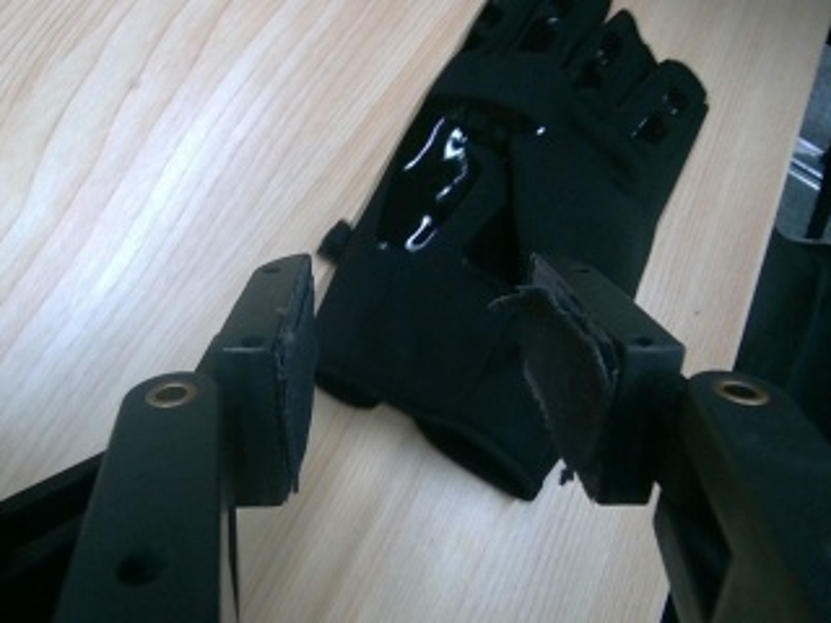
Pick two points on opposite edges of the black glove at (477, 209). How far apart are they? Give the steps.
Actual span ≈ 9.2 cm
Edge pixels: (388, 168), (635, 283)
Span in pixels = sqrt((635 - 388)^2 + (283 - 168)^2) = 272 px
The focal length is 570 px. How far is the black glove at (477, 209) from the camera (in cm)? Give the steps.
Depth = focal length * actual span / span in pixels = 570 * 9.2 / 272 = 19.3 cm
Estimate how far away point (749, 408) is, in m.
0.069
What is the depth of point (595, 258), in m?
0.185
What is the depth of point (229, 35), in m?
0.211
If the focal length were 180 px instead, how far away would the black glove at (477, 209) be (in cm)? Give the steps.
Depth = focal length * actual span / span in pixels = 180 * 9.2 / 272 = 6.1 cm
